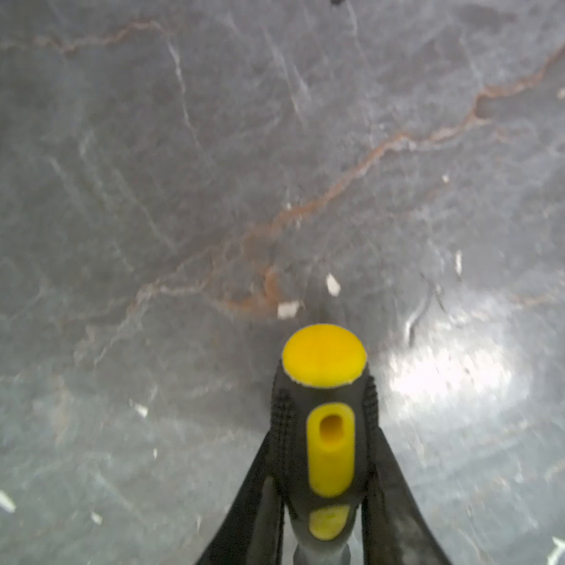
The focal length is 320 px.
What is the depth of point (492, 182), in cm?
7.4
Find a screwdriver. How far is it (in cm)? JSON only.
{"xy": [324, 424], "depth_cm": 6.3}
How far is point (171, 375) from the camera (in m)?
0.094
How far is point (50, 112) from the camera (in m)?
0.073
